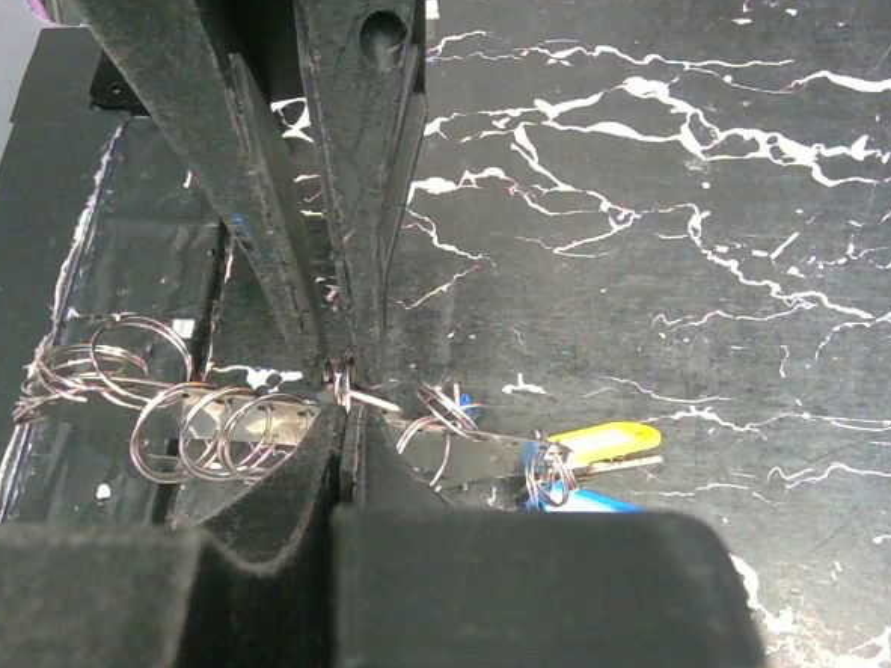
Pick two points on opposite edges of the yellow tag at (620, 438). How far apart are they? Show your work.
True span ≈ 3.4 cm
Endpoints: (570, 450), (656, 430)
Apparent span = sqrt((656 - 570)^2 + (450 - 430)^2) = 88 px
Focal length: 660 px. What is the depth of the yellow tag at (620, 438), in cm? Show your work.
Depth = focal length * true span / apparent span = 660 * 3.4 / 88 = 25.5 cm
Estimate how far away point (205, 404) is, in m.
0.270
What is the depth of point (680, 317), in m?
0.265
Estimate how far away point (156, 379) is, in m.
0.280
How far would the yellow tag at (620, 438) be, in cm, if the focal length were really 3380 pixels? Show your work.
Depth = focal length * true span / apparent span = 3380 * 3.4 / 88 = 130.6 cm
